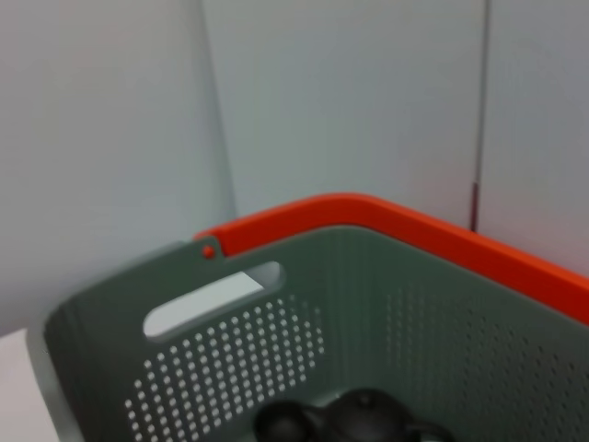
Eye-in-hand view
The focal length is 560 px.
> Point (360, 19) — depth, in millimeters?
Maybe 441 millimeters.
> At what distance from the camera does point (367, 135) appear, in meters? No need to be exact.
About 0.48 meters.
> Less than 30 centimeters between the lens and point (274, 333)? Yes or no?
no
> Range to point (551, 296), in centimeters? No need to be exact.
About 32 centimeters from the camera.
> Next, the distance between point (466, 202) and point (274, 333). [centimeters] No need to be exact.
Straight line: 18 centimeters.
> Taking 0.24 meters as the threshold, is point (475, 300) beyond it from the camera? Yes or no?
yes
